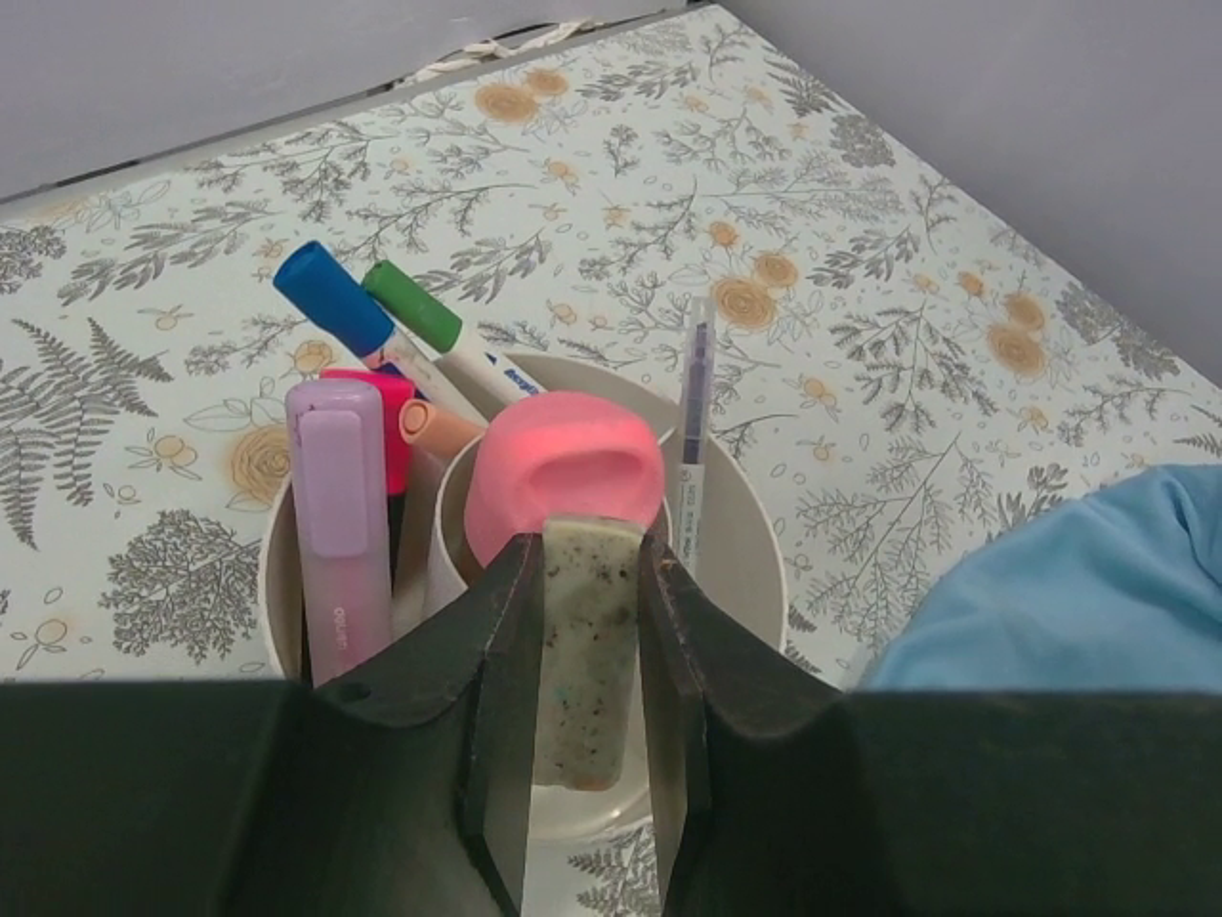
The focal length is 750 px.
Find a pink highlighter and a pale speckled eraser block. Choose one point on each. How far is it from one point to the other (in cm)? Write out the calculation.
Pink highlighter: pixel (337, 459), depth ≈ 18.4 cm
Pale speckled eraser block: pixel (587, 667), depth ≈ 14.5 cm
Offset in the image plane ≈ 7.4 cm
Depth offset = 18.4 - 14.5 = 3.9 cm
Straight-line distance = √(offset in the image plane² + depth offset²) = √(7.4² + 3.9²) = 8.4 cm
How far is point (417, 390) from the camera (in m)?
0.22
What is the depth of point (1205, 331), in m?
0.51
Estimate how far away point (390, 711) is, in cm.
6.7
